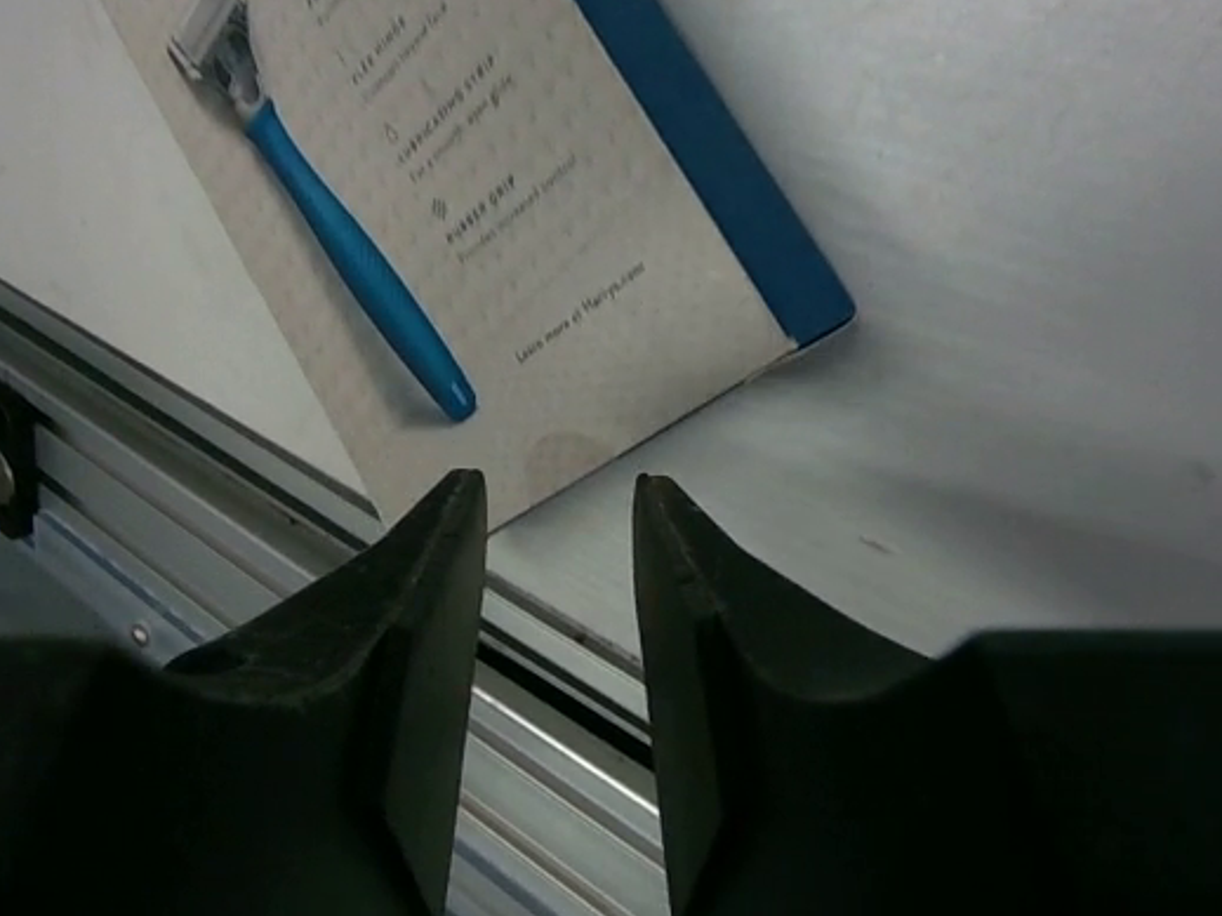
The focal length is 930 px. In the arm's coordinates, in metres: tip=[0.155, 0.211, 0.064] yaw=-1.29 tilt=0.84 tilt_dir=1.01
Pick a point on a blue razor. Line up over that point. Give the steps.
Blue razor: pixel (213, 45)
Spot straight below the gripper: (631, 432)
Offset right in the picture ~ -0.113 m
Offset up in the picture ~ 0.071 m
Picture right, in the arm's axes = (cos(yaw), sin(yaw)) = (cos(-1.29), sin(-1.29)) = (0.277, -0.961)
Picture up, in the arm's axes = (-sin(yaw), cos(yaw)) = (0.961, 0.277)
Move = offset right * picture right + offset up * picture up = -0.113 * (0.277, -0.961) + 0.071 * (0.961, 0.277) = (0.037, 0.128) m
Target = tip + move = (0.155, 0.211) + (0.037, 0.128) = (0.192, 0.339) m
Length of the move = sqrt(0.037**2 + 0.128**2) = 0.133 m
Lined up before the move (within 0.02 m)? 0.133 >= 0.02, so no
